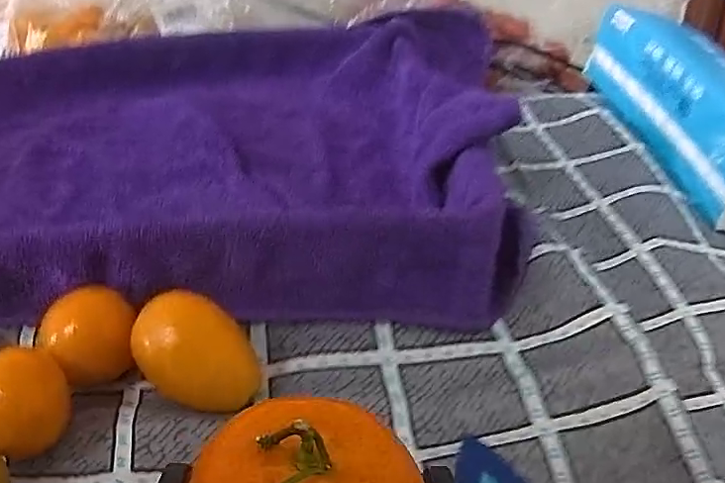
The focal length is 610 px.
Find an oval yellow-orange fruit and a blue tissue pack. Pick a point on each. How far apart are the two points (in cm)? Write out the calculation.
Oval yellow-orange fruit: at (195, 348), depth ≈ 17.2 cm
Blue tissue pack: at (708, 119), depth ≈ 23.6 cm
Gap in the image plane ≈ 24.9 cm
Depth gap = 23.6 − 17.2 = 6.4 cm
Total distance = √(gap in the image plane² + depth gap²) = √(24.9² + 6.4²) = 25.7 cm
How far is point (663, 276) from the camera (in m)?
0.214
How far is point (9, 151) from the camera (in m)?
0.299
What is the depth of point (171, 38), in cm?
33.1
